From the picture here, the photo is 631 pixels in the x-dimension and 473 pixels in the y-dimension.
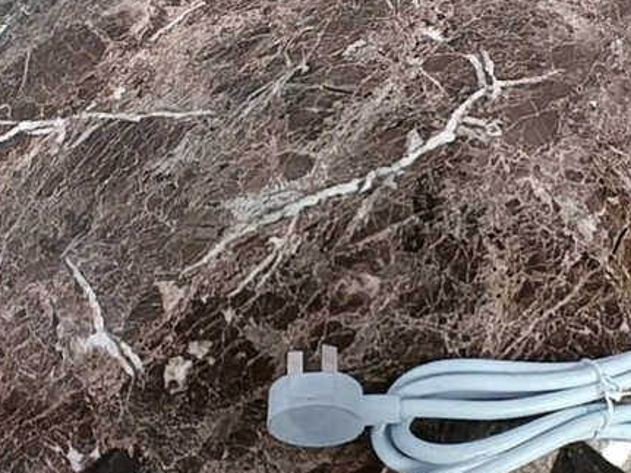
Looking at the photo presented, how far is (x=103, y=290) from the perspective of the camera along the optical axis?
0.226m

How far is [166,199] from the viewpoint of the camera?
241 millimetres

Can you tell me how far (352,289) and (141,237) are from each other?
4.10 inches

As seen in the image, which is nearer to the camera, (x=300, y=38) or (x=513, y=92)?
(x=513, y=92)

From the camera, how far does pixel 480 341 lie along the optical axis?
206 mm

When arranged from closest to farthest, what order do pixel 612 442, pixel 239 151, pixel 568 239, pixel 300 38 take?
1. pixel 612 442
2. pixel 568 239
3. pixel 239 151
4. pixel 300 38

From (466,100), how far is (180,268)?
6.57 inches

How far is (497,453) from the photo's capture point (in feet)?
0.524

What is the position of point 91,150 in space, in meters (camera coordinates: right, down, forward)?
(-0.123, -0.046, 0.255)

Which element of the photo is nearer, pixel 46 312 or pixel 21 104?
pixel 46 312

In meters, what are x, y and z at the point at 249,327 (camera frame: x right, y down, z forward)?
(-0.029, 0.040, 0.216)

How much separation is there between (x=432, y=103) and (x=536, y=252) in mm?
93

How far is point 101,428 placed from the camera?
0.668 ft

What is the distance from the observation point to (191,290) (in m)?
0.224

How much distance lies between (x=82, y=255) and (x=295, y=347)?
11.6 centimetres

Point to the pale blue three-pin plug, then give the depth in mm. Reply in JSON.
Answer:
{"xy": [318, 407], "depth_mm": 170}

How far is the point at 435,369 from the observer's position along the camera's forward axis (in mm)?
194

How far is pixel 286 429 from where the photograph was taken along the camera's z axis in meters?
0.179
